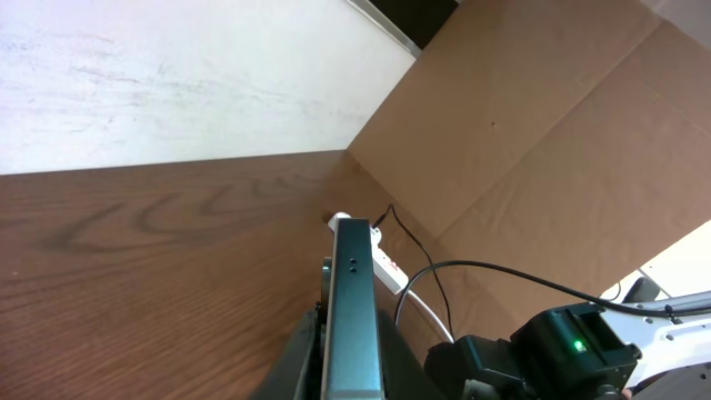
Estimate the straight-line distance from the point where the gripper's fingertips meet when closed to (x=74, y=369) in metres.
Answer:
0.341

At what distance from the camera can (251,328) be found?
0.454m

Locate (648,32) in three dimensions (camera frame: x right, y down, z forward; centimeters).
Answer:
(66.3, -38.4, 81.7)

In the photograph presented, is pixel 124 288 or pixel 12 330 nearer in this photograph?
pixel 12 330

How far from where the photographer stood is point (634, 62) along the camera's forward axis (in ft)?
2.748

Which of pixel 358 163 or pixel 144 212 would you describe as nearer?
pixel 144 212

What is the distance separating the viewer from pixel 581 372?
29.8cm

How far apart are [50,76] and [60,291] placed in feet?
0.700

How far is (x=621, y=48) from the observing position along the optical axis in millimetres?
844

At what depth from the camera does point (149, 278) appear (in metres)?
0.414

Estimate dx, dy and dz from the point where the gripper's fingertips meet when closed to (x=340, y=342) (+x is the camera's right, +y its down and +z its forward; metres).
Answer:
(-0.003, -0.005, -0.021)

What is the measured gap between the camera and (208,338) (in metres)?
0.407

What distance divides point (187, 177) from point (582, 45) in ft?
3.095

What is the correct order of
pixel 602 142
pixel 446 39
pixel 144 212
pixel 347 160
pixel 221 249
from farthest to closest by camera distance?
pixel 347 160, pixel 446 39, pixel 602 142, pixel 221 249, pixel 144 212

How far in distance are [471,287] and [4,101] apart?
102.4cm

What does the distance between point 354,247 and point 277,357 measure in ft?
1.321

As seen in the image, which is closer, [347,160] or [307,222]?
[307,222]

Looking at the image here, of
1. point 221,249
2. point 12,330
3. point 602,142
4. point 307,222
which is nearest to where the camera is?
point 12,330

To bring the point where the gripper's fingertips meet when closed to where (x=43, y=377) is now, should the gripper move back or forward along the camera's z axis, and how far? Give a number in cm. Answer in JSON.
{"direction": "forward", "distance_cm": 19.5}

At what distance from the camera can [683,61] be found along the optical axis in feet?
2.625

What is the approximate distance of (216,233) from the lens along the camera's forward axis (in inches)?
21.19

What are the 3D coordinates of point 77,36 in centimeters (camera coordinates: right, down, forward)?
(-27.4, -16.0, 34.7)

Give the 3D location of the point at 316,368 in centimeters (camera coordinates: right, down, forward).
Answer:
(-0.8, 3.3, 7.1)

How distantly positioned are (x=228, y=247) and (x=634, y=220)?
96.0 cm

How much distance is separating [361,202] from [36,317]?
2.411 feet

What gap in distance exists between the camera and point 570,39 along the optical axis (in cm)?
88.4

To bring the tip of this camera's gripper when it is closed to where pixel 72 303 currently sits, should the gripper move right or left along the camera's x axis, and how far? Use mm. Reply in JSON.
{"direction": "left", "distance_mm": 273}
